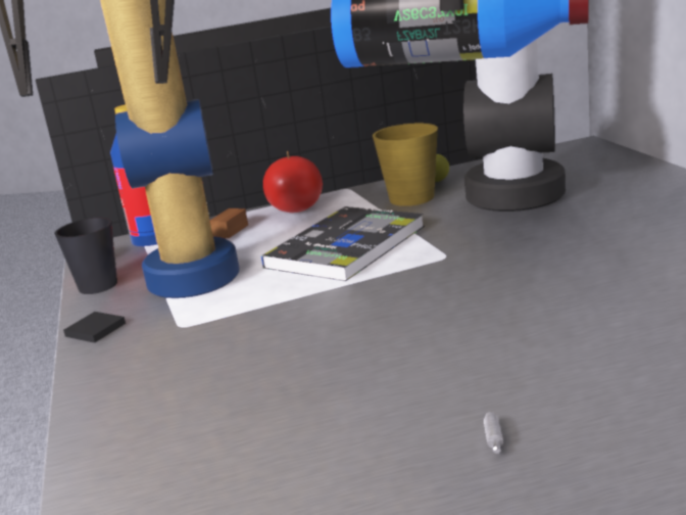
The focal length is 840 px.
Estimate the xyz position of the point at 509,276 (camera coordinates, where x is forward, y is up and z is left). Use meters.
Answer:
(0.889, -0.020, -0.173)

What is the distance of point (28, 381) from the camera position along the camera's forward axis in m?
2.496

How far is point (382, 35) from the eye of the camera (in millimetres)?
629

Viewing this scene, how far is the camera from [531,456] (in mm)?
603

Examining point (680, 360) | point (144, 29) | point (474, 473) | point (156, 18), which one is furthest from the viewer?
point (144, 29)

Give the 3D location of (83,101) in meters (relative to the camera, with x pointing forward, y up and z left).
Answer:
(1.394, 0.261, 0.435)

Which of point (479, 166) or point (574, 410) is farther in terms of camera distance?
point (479, 166)

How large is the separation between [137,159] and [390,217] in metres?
0.328

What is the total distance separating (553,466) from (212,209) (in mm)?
1028

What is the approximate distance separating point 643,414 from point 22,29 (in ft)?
1.631

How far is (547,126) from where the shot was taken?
102.8 centimetres

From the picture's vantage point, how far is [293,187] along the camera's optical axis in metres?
1.131

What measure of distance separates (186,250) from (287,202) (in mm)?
231

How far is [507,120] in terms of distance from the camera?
3.403 ft

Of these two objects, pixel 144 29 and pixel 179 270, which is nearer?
pixel 144 29

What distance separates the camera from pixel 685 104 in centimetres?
110.6

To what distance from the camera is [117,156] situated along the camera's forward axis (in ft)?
3.557
